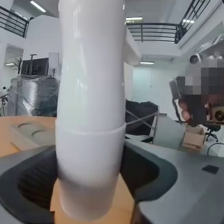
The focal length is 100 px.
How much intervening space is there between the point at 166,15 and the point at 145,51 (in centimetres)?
431.6

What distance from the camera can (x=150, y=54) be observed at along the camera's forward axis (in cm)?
440.0

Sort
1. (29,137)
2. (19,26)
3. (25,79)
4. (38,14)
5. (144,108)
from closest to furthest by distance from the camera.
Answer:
(29,137), (25,79), (144,108), (19,26), (38,14)

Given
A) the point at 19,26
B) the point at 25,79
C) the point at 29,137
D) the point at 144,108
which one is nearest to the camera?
the point at 29,137

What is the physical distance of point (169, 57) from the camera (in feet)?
14.789

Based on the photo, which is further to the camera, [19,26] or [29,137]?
[19,26]

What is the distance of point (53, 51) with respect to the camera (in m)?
3.122

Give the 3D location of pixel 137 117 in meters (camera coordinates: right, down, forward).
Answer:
(0.487, 0.105, 2.075)

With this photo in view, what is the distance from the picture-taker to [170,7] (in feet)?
14.253

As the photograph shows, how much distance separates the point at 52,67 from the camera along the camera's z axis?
279.8 centimetres

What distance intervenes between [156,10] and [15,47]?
30.948ft

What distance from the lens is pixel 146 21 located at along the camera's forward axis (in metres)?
6.575

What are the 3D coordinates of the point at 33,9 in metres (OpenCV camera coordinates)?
(-5.313, -7.250, 3.804)

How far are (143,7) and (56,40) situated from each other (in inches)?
270.01

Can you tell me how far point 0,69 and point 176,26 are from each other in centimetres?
861.0

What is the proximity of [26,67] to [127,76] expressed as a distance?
3.680 m

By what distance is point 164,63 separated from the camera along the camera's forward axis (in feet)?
18.842

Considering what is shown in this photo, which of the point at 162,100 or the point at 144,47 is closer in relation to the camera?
the point at 144,47

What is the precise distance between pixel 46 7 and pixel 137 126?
8.267m

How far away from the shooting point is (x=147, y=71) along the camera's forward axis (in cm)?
602.8

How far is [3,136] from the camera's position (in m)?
0.407

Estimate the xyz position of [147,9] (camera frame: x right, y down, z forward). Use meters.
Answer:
(3.085, -7.083, 5.391)

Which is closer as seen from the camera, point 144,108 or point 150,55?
point 144,108
